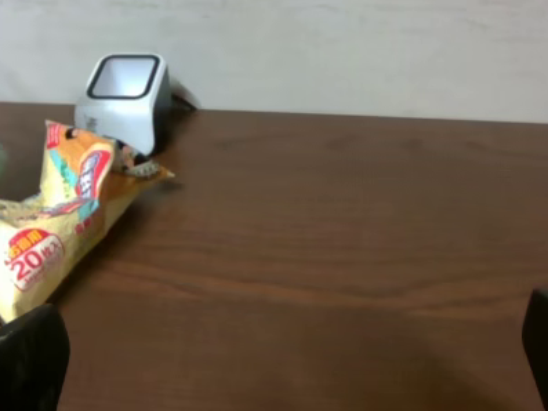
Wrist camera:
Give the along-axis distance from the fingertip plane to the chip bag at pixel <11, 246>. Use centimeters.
17.3 cm forward.
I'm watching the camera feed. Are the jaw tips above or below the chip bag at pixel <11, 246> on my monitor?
The jaw tips appear below the chip bag at pixel <11, 246> in the 2D image.
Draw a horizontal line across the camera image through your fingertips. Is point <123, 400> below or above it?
In the camera image, point <123, 400> is below the fingertips.
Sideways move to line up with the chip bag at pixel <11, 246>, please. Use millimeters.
Best guess: 181 mm left.
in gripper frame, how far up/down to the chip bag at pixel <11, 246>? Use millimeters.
Go 92 mm down.
